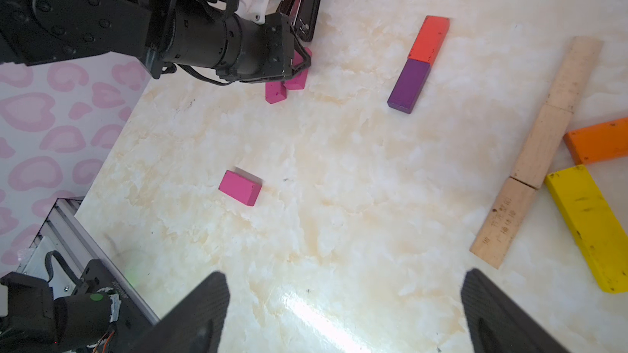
Would a robot be mistaken if it reported that the pink block at pixel (236,187) appears left of the yellow block at pixel (610,254) in the camera image? Return JSON.
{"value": "no"}

If the pink block at pixel (236,187) and the orange block at pixel (426,48) were swept rightward together in the camera's view, which of the pink block at pixel (236,187) or the orange block at pixel (426,48) would be at the back, liable to be bumped from behind? Return JSON.
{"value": "the pink block"}

With y growing downward, would a filter keeping objects whose y is smaller than the y of the yellow block at pixel (610,254) keep the pink block at pixel (236,187)? Return JSON.
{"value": "yes"}

Turn this picture upside down. Is the yellow block at pixel (610,254) then on the left or right of the orange block at pixel (426,48)? Return JSON.
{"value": "left"}

Would a line sliding down from the top of the photo reach the orange block at pixel (426,48) before the yellow block at pixel (610,254)? Return JSON.
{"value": "yes"}

If the gripper ignored the item closer to the image's bottom edge, which of the orange block at pixel (426,48) or the pink block at pixel (236,187) would it pick? Return JSON.
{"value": "the orange block"}

